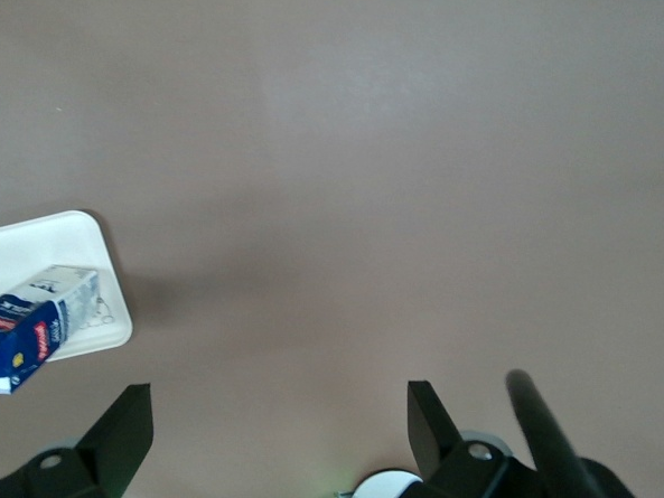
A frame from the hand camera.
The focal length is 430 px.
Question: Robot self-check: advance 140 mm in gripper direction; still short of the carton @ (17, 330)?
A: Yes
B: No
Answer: A

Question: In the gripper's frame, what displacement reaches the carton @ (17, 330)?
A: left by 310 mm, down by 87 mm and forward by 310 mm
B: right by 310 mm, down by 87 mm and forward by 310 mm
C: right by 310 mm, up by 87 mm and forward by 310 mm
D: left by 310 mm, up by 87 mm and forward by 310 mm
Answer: A

